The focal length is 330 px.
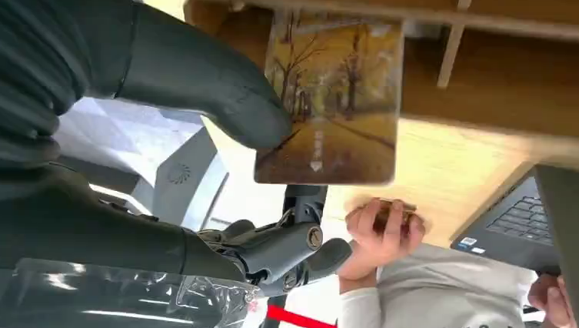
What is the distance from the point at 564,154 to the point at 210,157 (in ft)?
3.993

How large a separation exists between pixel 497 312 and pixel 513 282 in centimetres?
7.9

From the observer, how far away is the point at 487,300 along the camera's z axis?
745 mm

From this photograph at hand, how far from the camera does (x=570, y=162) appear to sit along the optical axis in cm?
30.7

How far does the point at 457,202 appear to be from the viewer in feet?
1.434

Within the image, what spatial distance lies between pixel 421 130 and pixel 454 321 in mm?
591

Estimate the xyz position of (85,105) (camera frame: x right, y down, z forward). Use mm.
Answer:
(-1385, -395, 2241)

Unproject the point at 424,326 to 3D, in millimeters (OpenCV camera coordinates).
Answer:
(297, 359, 730)

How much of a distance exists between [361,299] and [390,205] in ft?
1.132

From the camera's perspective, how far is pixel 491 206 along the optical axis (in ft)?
1.342

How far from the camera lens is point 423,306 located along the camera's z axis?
75.2 centimetres

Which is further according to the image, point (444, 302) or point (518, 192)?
point (444, 302)

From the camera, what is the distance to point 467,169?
368 mm

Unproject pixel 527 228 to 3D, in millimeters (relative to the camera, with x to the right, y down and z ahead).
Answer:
(300, 81, 415)

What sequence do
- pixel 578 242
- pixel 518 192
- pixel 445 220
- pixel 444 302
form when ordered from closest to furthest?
pixel 578 242 → pixel 518 192 → pixel 445 220 → pixel 444 302

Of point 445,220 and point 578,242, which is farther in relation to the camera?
point 445,220

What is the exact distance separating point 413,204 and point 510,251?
6.36 inches

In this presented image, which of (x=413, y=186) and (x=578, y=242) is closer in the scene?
(x=578, y=242)

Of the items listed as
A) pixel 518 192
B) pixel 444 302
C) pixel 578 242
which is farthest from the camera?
pixel 444 302

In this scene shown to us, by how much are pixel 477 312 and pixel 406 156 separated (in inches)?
22.15

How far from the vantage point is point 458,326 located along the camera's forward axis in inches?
28.37

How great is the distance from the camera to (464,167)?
1.199ft

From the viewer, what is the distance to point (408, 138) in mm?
352
